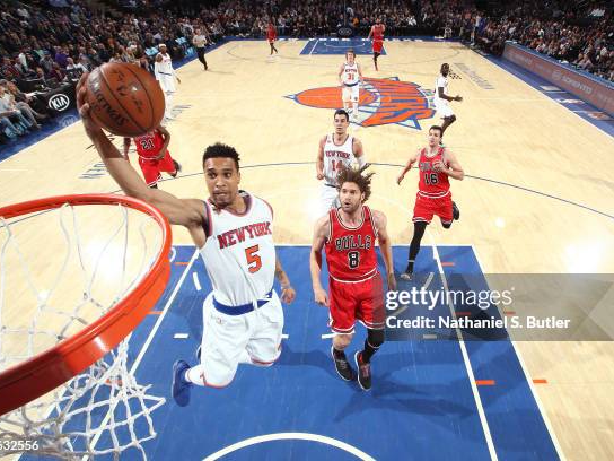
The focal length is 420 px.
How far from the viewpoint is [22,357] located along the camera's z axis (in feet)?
13.0

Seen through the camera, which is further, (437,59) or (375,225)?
(437,59)

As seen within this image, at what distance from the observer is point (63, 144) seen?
10667 mm

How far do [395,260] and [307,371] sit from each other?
220cm

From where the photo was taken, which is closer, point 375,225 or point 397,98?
point 375,225

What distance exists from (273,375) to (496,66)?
18596mm

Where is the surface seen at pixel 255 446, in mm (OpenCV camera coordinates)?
(-429, 1810, 3547)

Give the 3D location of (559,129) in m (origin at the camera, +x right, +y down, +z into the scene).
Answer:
(6.52, -2.61, 10.88)

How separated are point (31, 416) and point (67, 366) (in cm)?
256

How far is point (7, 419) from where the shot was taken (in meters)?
2.33

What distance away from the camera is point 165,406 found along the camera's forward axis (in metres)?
3.95

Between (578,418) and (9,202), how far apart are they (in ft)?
29.6

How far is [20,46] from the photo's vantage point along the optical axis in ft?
49.5

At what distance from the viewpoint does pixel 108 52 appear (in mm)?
17034

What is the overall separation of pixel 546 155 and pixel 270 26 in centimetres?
1478

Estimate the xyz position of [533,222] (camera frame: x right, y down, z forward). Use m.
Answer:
(3.65, -0.14, 6.79)

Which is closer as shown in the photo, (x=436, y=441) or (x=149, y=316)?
(x=436, y=441)

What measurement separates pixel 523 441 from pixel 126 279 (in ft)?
15.6

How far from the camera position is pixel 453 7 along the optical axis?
27.5m

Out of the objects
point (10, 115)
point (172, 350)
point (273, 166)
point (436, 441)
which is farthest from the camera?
point (10, 115)

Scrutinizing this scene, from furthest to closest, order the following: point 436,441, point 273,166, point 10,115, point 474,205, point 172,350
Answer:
point 10,115, point 273,166, point 474,205, point 172,350, point 436,441

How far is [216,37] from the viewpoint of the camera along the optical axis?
25.3 metres

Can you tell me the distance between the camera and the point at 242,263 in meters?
3.16
